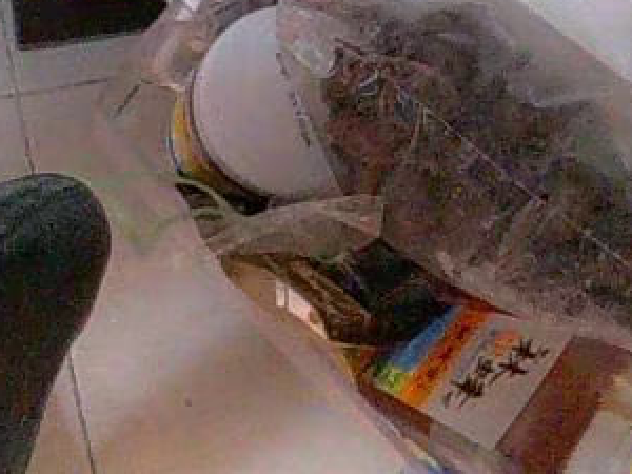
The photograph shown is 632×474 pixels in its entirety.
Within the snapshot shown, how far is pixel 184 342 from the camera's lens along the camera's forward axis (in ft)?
1.747

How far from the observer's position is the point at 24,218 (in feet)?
0.272

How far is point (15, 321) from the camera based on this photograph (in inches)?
3.16

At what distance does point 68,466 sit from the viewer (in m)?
0.517

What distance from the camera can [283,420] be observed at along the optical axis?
0.552 metres

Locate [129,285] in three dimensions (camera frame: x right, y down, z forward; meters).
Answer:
(-0.115, 0.028, 0.521)

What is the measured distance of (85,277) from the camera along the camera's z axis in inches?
4.01

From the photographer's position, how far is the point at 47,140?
506 millimetres

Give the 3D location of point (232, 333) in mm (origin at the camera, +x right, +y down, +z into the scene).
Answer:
(-53, 59, 541)

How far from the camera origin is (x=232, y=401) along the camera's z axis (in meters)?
0.542

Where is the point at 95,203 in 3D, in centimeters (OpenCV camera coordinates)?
(-2.7, -0.4, 10.3)

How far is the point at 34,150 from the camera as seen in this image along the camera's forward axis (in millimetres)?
504
